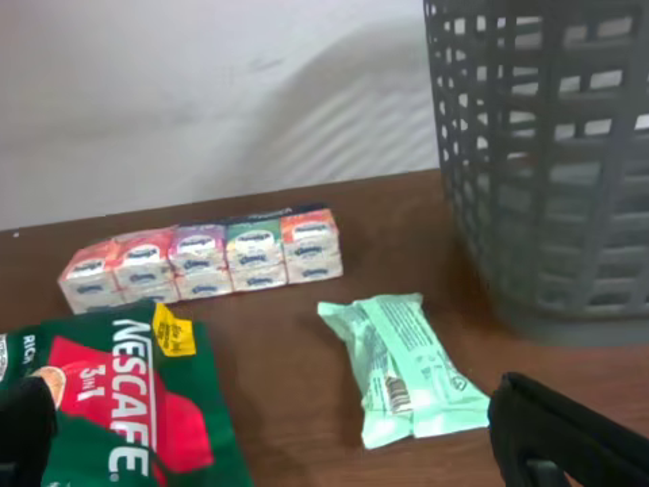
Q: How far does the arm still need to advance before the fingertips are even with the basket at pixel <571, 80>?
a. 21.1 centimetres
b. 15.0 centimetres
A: b. 15.0 centimetres
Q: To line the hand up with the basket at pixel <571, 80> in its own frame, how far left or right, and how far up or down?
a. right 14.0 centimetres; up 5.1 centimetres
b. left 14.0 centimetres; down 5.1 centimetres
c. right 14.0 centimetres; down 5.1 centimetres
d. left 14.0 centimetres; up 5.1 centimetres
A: a. right 14.0 centimetres; up 5.1 centimetres
